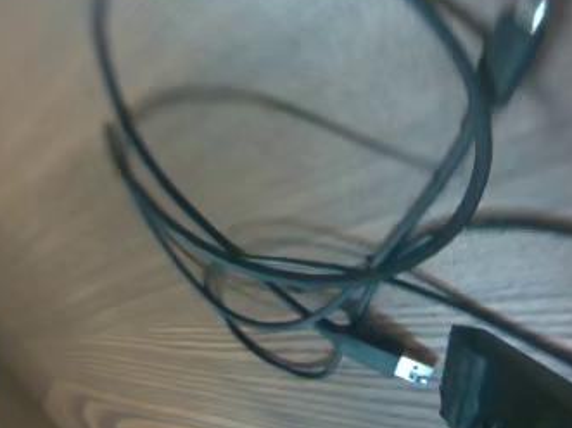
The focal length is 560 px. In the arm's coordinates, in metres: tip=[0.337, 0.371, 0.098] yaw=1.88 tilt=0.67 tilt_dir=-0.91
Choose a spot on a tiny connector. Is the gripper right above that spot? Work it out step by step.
Tiny connector: pixel (514, 44)
Going straight down, the gripper lands at: (445, 95)
Error right in the picture ≈ 0.014 m
Error up in the picture ≈ 0.021 m
Picture right, in the arm's axes = (cos(yaw), sin(yaw)) = (cos(1.88), sin(1.88)) = (-0.304, 0.953)
Picture up, in the arm's axes = (-sin(yaw), cos(yaw)) = (-0.953, -0.304)
Move = error right · picture right + error up · picture up = 0.014 · (-0.304, 0.953) + 0.021 · (-0.953, -0.304) = (-0.024, 0.007) m
Goal = tip + move = (0.337, 0.371) + (-0.024, 0.007) = (0.313, 0.378) m
Length of the move = √((-0.024)² + 0.007²) = 0.025 m
Lined up (within 0.02 m)? 0.025 ≥ 0.02, so no
